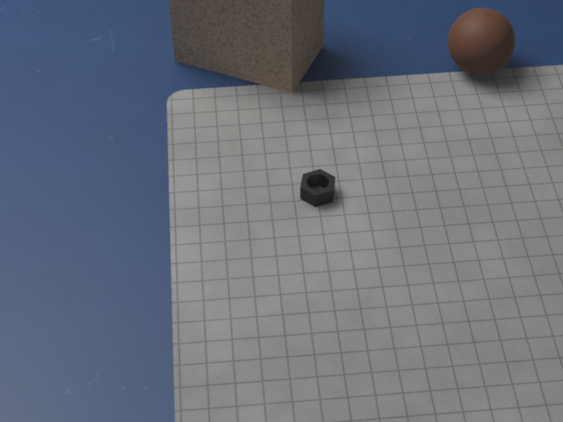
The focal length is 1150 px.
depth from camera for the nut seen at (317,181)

68.1 cm.

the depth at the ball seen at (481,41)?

72.2 cm.

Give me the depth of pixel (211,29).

73.3 cm.

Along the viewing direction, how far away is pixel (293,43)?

71.7 cm.

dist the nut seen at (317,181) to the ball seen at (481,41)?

14.3 cm.

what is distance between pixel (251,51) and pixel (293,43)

3.1 cm.

